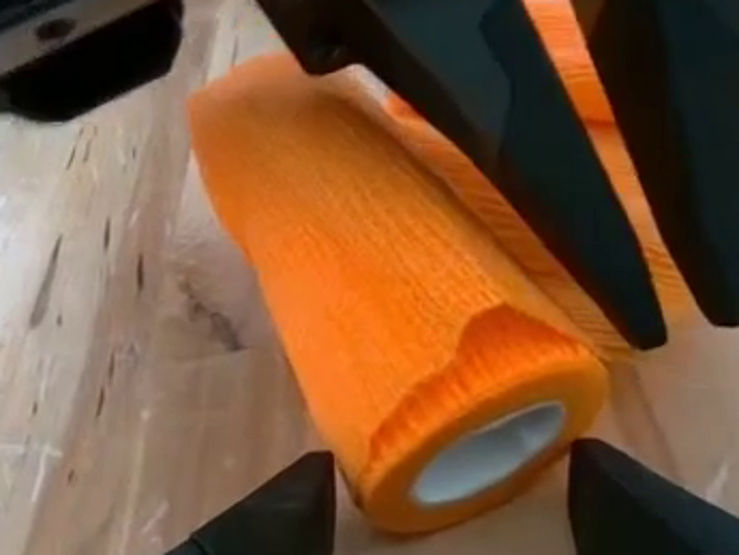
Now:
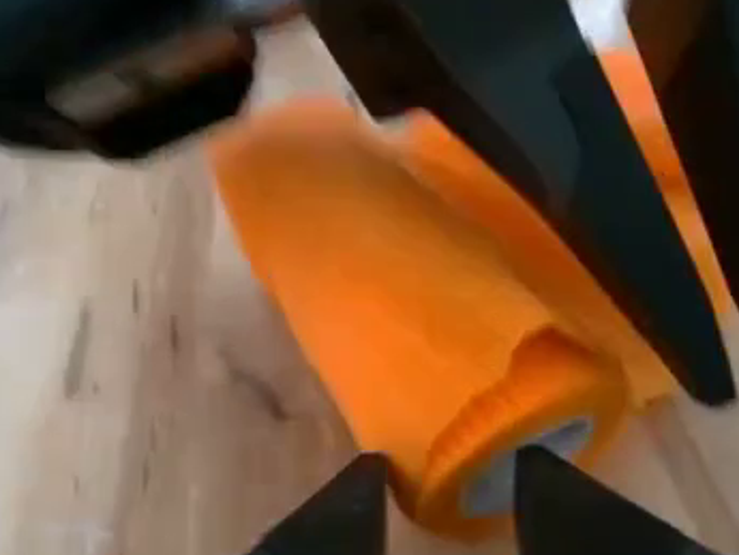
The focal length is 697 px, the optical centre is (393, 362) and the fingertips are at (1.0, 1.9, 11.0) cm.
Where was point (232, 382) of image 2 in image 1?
[191, 315]
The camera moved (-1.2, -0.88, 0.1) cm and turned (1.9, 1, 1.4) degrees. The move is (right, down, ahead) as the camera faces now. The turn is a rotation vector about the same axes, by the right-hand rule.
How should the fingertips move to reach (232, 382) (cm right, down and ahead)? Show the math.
In image 1: (191, 315)
Lens distortion: small
With the camera's turn undone = (191, 315) rotated by (-1.9, -1, -1.4) degrees = (177, 343)
Shift in x = 177 − 232 = -55 px
Pixels from centre = 177 − 393 = -216 px
Depth = (focal length × move right − pixels from centre × move ahead) ÷ shift = (697 × (-1.2) − (-216) × 0.1) ÷ (-55) = (-836.4 − (-21.6)) ÷ (-55) = -814.8 ÷ (-55) = 14.8 cm
Right of the camera = (x − centre x) × depth ÷ focal length = (232 − 393) × 14.8 ÷ 697 = -3.4 cm
Down from the camera = (y − centre y) × depth ÷ focal length = (382 − 362) × 14.8 ÷ 697 = 0.4 cm
From the fingertips = (right, down, depth) − fingertips = (-3.4, 0.4, 14.8) − (1.0, 1.9, 11.0) = (-4.4, -1.5, 3.8) cm
Would closing now pinch that exact spot? no
